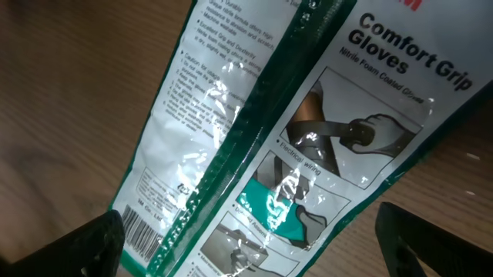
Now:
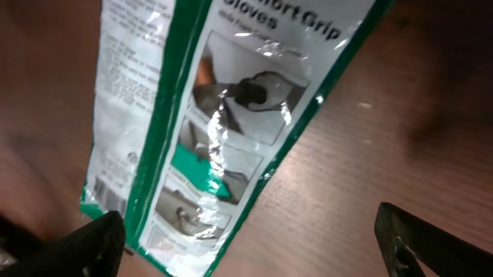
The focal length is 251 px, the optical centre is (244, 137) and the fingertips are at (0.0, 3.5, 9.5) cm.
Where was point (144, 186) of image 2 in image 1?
[191, 221]
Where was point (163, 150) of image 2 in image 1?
[229, 184]
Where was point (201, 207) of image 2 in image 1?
[265, 251]
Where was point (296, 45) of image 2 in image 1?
[422, 91]
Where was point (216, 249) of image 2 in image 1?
out of view
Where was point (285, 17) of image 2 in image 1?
[418, 63]
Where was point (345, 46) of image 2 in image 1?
[469, 98]
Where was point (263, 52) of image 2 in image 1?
[384, 95]
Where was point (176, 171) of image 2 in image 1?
[242, 208]
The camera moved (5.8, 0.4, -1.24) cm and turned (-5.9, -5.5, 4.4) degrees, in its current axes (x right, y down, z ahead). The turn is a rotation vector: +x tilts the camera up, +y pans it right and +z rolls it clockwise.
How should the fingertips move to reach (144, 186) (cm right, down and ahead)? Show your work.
In image 1: (191, 221)
Lens distortion: small
Without the rotation = (191, 221) rotated by (5.9, 5.5, -4.4) degrees = (222, 195)
Disparity in x = 222 - 144 = 78 px
Pixels from centre = 222 - 244 = -22 px
Depth = (focal length * move right - pixels from centre * move ahead) / disparity = (251 * 5.8 - (-22) * (-1.24)) / 78 = (1455.8 - 27.28) / 78 = 1428.52 / 78 = 18.3 cm
Right of the camera = (x - centre x) * depth / focal length = (144 - 244) * 18.3 / 251 = -7.3 cm
Down from the camera = (y - centre y) * depth / focal length = (186 - 137) * 18.3 / 251 = 3.6 cm
From the fingertips = (right, down, depth) - fingertips = (-7.3, 3.6, 18.3) - (0.0, 3.5, 9.5) = (-7.3, 0.1, 8.8) cm
Would closing now pinch that exact spot? no
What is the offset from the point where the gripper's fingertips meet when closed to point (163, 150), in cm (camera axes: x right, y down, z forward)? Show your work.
In image 1: (229, 184)
Lens distortion: small
Without the rotation = (229, 184) rotated by (5.9, 5.5, -4.4) degrees = (256, 158)
Disparity in x = 256 - 163 = 93 px
Pixels from centre = 256 - 244 = 12 px
Depth = (focal length * move right - pixels from centre * move ahead) / disparity = (251 * 5.8 - 12 * (-1.24)) / 93 = (1455.8 - (-14.88)) / 93 = 1470.68 / 93 = 15.8 cm
Right of the camera = (x - centre x) * depth / focal length = (163 - 244) * 15.8 / 251 = -5.1 cm
Down from the camera = (y - centre y) * depth / focal length = (150 - 137) * 15.8 / 251 = 0.8 cm
From the fingertips = (right, down, depth) - fingertips = (-5.1, 0.8, 15.8) - (0.0, 3.5, 9.5) = (-5.1, -2.7, 6.3) cm
Would closing now pinch that exact spot? no
